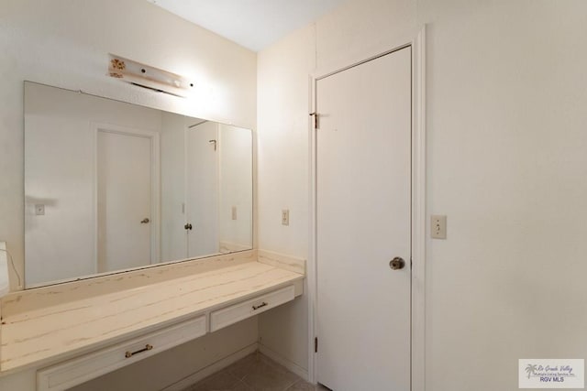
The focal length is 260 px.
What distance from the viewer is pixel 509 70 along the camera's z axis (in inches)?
44.1

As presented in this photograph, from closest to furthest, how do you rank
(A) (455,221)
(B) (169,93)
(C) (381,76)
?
1. (A) (455,221)
2. (C) (381,76)
3. (B) (169,93)

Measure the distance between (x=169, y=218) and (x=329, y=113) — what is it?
132 cm

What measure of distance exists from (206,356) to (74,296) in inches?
40.2

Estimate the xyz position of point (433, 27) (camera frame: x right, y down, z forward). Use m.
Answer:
(0.70, -0.85, 1.32)

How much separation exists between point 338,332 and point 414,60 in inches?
66.5

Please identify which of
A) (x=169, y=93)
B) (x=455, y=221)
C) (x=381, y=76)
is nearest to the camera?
(x=455, y=221)

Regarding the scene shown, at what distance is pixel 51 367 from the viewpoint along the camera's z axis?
964mm

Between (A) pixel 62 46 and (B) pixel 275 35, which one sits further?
(B) pixel 275 35

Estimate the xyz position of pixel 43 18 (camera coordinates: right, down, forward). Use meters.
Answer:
(-1.27, -0.90, 1.33)

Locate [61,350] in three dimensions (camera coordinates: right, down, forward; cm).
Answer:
(-86, 58, 98)

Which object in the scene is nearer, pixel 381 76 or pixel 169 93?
pixel 381 76

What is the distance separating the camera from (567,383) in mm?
1021

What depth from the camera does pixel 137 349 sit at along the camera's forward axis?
1.16 metres

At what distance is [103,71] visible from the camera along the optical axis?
4.98 feet

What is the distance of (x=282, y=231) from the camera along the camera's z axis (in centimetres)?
210

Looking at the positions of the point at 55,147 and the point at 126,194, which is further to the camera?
the point at 126,194

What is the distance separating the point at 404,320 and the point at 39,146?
6.88ft

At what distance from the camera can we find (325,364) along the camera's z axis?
1813 millimetres

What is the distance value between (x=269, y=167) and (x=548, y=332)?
6.07 feet

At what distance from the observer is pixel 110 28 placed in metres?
1.53

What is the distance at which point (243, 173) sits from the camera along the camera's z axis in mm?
2240

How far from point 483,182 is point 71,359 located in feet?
6.05
